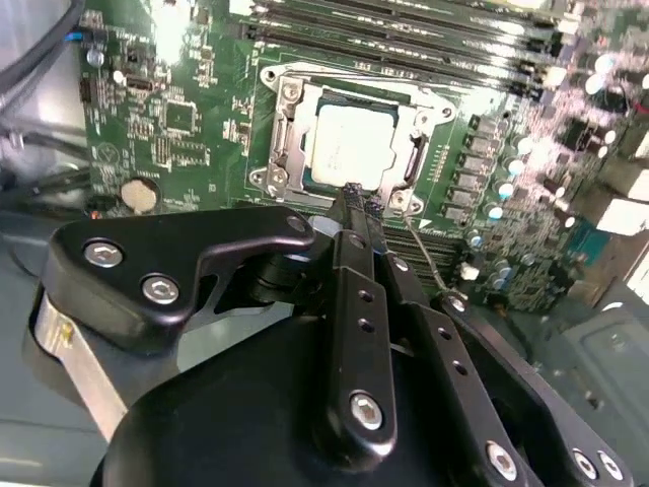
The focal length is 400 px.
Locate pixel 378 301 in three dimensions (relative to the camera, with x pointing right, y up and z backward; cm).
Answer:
(1.3, -1.4, -9.3)

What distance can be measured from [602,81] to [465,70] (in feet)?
0.223

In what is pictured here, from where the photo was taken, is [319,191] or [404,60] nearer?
[404,60]

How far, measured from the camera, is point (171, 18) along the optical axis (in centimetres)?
19.2

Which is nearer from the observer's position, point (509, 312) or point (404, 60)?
point (404, 60)

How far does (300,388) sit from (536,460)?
53mm

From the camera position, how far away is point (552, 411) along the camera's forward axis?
8.7 centimetres

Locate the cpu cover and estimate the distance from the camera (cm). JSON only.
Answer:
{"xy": [295, 142], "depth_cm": 21.4}

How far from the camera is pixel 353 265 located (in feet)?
0.345

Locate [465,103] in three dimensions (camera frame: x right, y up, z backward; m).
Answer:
(0.075, 0.072, -0.209)

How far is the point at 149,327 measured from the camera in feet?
0.216

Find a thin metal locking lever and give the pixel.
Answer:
(433,268)

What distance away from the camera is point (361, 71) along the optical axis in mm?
201

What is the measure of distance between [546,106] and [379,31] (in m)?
0.096

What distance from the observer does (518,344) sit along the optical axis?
240mm

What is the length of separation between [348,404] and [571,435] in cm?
5.4

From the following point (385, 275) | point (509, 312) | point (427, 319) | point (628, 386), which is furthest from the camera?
point (509, 312)

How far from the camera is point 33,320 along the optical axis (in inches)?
3.04

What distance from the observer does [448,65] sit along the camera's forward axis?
0.651ft
